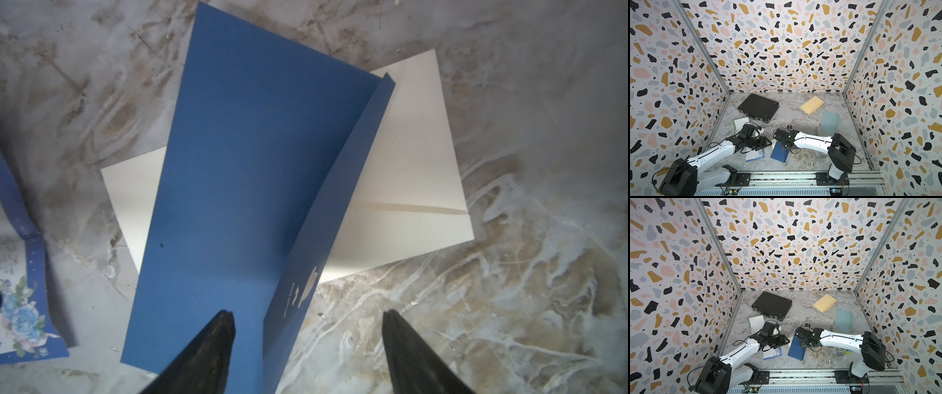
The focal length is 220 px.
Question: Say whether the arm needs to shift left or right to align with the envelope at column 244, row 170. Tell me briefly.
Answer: Left, as far as I can tell.

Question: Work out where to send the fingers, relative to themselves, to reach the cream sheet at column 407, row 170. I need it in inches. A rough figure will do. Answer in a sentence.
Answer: 2 in to the right, 2 in up and 3 in forward to get there.

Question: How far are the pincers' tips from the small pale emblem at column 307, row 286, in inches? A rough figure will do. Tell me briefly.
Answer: Looks like 1 in.

